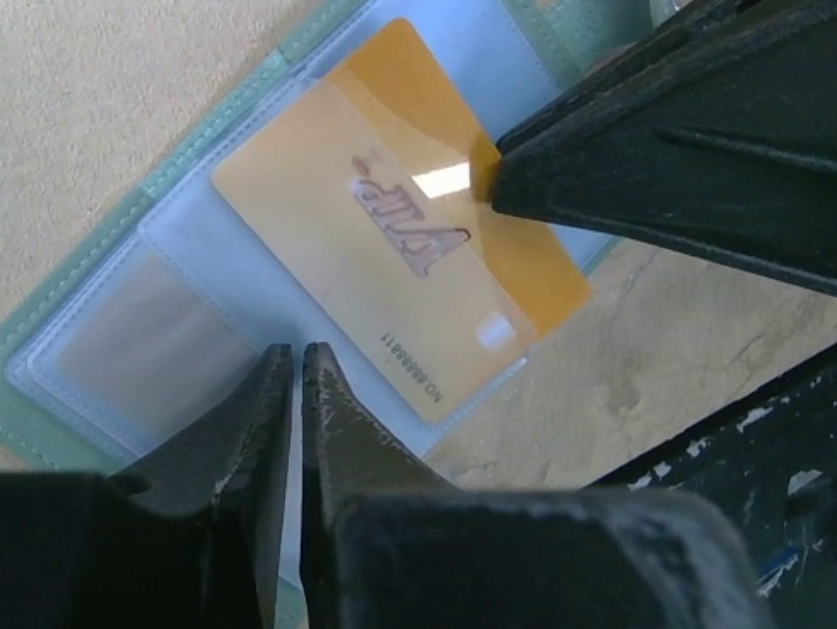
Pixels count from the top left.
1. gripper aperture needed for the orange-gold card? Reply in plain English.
Around 0.054 metres, I'd say.
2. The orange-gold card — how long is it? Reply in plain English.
Estimated 0.084 metres.
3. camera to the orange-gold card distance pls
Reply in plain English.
The depth is 0.150 metres.
